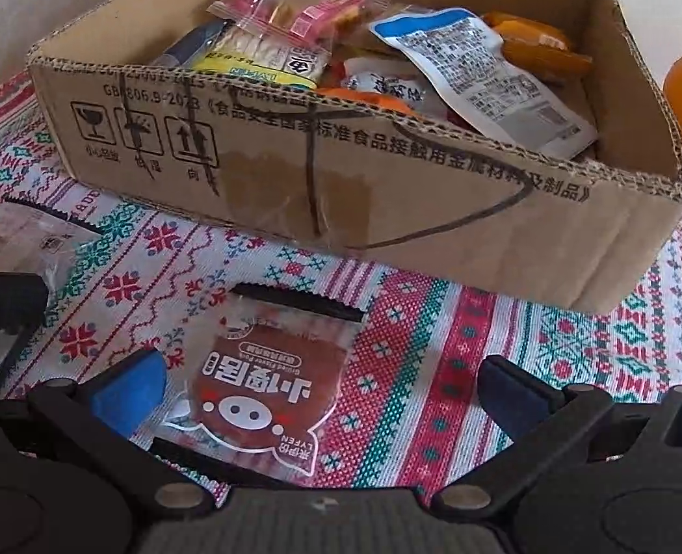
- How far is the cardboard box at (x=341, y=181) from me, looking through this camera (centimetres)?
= 15.1
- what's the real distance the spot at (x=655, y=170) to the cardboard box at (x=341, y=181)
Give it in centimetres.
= 11.3
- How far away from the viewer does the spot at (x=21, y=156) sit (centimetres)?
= 21.7
